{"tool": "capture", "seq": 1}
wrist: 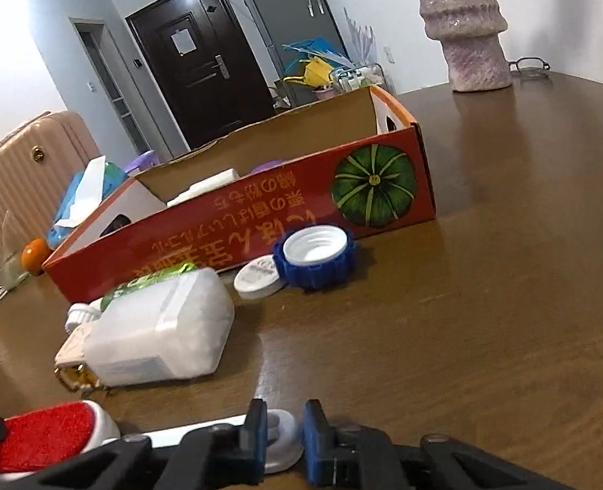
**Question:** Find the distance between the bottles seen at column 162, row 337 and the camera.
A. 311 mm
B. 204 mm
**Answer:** B.

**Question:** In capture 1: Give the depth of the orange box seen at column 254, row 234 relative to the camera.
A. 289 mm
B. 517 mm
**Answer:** A.

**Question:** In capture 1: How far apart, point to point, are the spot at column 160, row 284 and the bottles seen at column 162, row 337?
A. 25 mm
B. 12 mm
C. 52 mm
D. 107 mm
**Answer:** C.

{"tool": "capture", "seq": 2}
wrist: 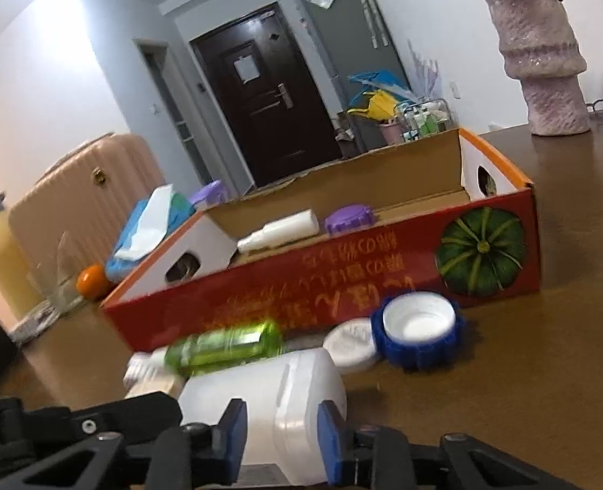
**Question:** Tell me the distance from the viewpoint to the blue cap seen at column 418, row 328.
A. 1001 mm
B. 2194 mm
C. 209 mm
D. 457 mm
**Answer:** C.

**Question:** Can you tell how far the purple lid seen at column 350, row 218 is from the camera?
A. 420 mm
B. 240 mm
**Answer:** A.

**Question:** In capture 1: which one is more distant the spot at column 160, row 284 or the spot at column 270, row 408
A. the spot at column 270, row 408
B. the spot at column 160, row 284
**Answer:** B.

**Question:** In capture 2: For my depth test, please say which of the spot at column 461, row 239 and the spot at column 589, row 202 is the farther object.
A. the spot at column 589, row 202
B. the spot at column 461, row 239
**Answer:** A.

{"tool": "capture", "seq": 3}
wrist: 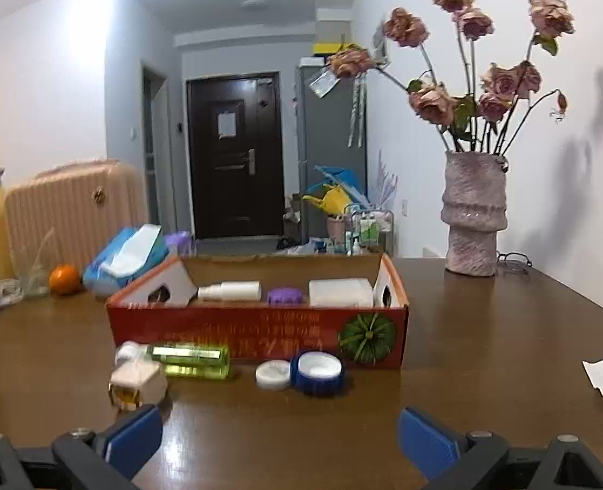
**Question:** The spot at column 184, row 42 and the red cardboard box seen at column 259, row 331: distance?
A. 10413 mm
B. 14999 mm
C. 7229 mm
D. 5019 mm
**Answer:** D.

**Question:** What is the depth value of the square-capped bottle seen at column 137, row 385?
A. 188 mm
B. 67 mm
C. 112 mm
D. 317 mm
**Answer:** D.

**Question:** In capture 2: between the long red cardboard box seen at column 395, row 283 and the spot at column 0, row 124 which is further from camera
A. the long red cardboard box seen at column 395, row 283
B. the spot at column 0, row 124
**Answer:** B.

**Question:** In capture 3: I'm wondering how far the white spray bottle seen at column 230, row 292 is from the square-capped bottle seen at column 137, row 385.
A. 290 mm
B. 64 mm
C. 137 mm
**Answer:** A.

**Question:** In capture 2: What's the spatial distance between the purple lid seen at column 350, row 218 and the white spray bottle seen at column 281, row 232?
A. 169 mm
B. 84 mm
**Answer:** B.

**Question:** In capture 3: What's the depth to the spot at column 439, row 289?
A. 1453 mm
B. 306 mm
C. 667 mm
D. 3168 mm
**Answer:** C.

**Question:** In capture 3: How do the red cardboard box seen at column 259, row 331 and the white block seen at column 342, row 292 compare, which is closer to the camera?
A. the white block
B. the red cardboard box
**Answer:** B.

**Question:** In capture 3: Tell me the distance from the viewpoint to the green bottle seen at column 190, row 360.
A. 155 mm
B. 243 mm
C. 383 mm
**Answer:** C.

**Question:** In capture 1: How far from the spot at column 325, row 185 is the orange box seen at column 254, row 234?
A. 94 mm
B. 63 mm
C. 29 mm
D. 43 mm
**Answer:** B.

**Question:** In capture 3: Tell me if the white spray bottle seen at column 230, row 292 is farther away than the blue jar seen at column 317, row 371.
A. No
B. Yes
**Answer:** B.

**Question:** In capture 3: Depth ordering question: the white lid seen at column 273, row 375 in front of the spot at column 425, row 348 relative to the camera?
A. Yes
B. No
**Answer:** A.

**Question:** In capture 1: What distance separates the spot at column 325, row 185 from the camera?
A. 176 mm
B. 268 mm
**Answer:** B.

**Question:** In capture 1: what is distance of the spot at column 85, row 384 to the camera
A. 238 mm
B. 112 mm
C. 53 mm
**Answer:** A.

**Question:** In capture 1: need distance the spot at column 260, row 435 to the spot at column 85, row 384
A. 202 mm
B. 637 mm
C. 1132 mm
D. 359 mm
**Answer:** A.

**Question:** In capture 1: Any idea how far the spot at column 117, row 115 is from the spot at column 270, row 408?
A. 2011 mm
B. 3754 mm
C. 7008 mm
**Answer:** B.

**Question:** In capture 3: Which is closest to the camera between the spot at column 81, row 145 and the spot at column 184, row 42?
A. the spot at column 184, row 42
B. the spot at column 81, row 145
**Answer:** B.

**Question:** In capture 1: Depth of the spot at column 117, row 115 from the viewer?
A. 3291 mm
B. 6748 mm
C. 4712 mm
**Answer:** A.

